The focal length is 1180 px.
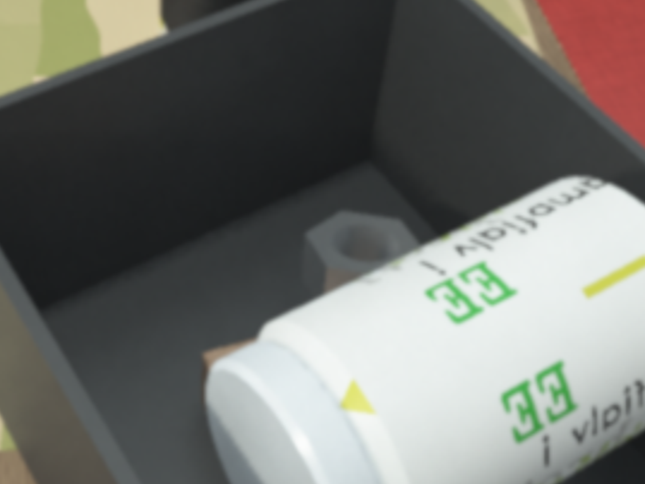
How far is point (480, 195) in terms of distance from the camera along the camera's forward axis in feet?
1.54

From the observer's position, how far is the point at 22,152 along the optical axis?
15.54 inches

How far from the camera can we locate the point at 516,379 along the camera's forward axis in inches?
12.14

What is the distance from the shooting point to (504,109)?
433mm

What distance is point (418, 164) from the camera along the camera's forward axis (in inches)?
19.64

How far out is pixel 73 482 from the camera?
355mm

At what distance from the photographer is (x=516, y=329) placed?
0.31 m

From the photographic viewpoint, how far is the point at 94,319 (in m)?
0.47

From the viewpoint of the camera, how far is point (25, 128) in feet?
1.27
